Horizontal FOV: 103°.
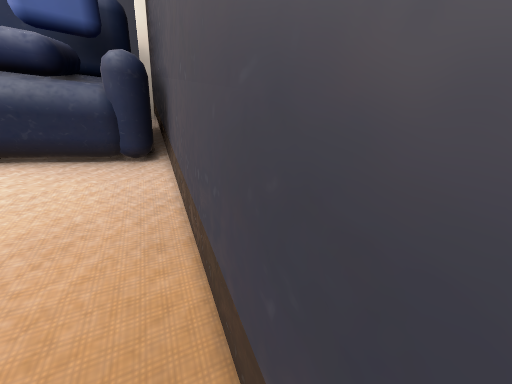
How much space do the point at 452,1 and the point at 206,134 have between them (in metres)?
0.342

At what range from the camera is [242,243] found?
259 millimetres

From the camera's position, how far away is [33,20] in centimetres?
100.0

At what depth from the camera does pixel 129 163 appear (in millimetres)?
1008

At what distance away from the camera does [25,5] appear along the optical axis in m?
0.956

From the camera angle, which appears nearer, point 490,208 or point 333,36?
point 490,208

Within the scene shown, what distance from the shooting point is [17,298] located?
1.270 ft

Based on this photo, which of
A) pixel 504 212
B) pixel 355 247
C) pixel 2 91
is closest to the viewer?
pixel 504 212

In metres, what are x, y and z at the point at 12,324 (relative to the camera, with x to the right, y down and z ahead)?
(-0.414, 0.225, 0.349)

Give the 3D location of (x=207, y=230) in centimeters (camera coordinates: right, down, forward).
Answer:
(-10.2, 8.1, 43.3)

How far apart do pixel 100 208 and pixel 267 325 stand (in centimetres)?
68.6

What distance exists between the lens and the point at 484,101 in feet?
0.210

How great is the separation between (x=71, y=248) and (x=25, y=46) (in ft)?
2.855

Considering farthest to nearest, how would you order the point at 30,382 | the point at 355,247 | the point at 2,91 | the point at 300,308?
the point at 2,91 → the point at 30,382 → the point at 300,308 → the point at 355,247

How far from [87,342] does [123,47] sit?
1.749 m

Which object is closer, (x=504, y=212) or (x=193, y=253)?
(x=504, y=212)

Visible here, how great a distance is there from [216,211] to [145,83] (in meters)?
0.878

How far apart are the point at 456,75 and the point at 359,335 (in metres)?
0.127

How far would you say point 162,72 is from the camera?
1.050 metres

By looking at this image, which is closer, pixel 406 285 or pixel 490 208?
pixel 490 208

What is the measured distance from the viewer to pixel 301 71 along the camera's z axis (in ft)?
0.446

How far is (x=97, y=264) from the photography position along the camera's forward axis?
1.563 ft

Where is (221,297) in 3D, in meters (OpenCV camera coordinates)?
(-0.063, 0.193, 0.377)
